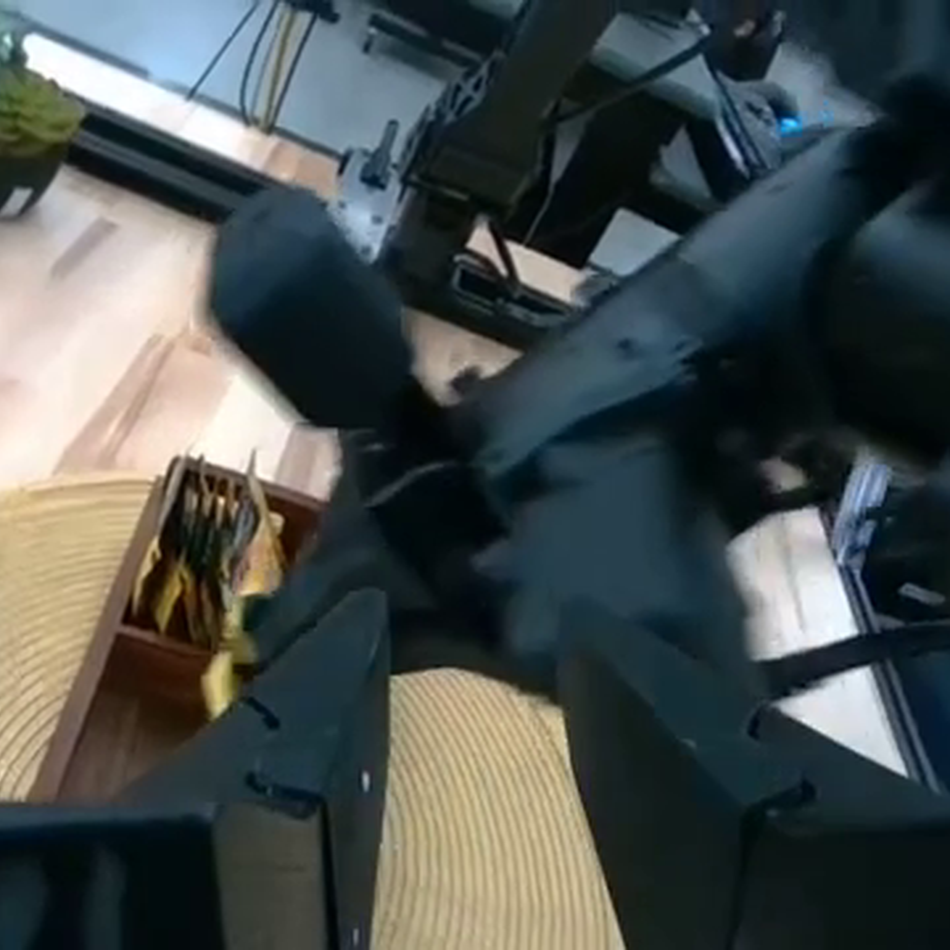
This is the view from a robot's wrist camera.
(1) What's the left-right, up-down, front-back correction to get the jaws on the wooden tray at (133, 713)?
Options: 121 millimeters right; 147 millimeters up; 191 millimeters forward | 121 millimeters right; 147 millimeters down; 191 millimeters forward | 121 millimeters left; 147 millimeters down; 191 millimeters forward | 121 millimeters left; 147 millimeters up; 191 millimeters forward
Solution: 121 millimeters left; 147 millimeters down; 191 millimeters forward
